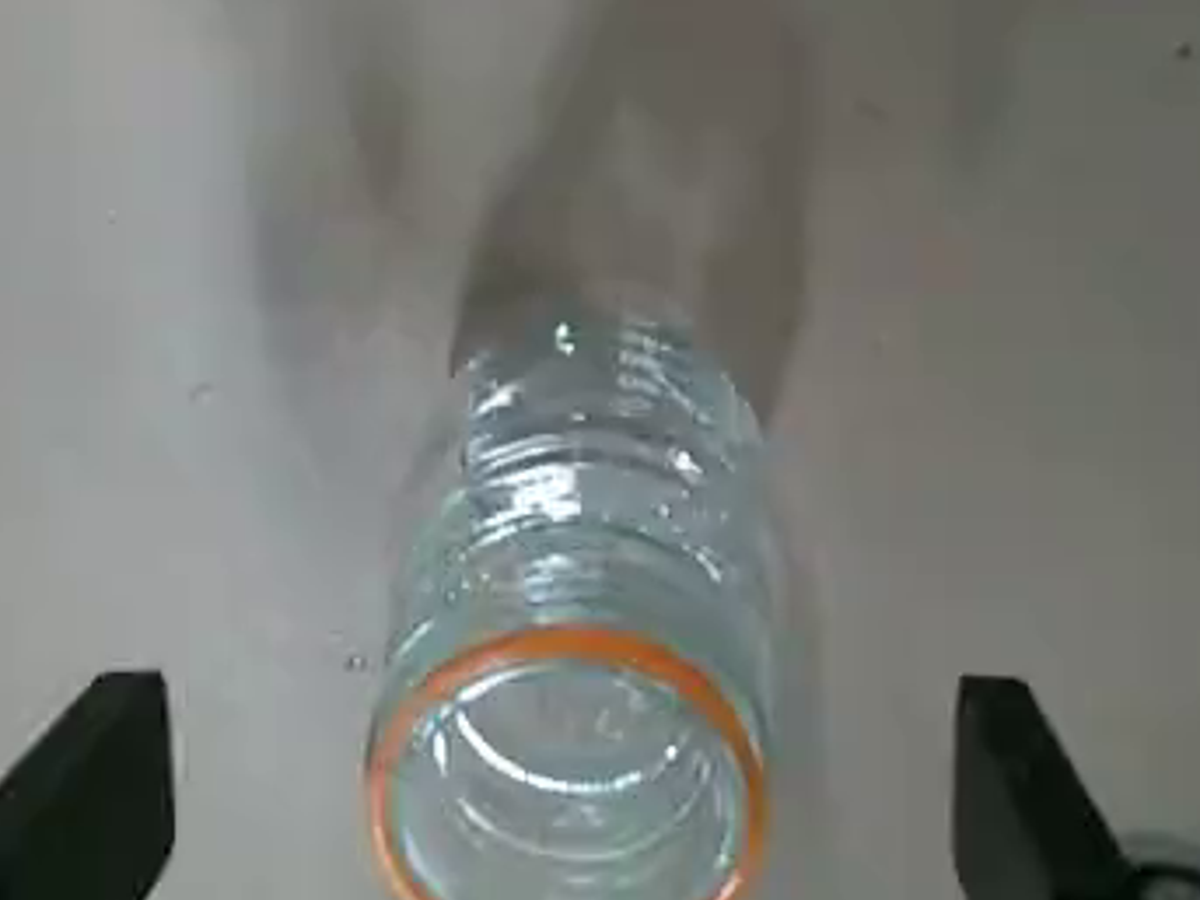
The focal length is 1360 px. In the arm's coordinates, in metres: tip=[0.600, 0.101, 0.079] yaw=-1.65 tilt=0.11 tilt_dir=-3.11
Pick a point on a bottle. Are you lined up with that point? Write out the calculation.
Bottle: pixel (572, 726)
Going straight down, the gripper lands at: (571, 698)
Offset right in the picture ~ 0.001 m
Offset up in the picture ~ -0.002 m
Picture right, in the arm's axes = (cos(yaw), sin(yaw)) = (cos(-1.65), sin(-1.65)) = (-0.079, -0.997)
Picture up, in the arm's axes = (-sin(yaw), cos(yaw)) = (0.997, -0.079)
Move = offset right * picture right + offset up * picture up = 0.001 * (-0.079, -0.997) + (-0.002) * (0.997, -0.079) = (-0.002, -0.001) m
New position = tip + move = (0.600, 0.101) + (-0.002, -0.001) = (0.598, 0.100) m
Distance to move = sqrt((-0.002)**2 + (-0.001)**2) = 0.002 m
Lined up (within 0.02 m)? 0.002 < 0.02, so yes
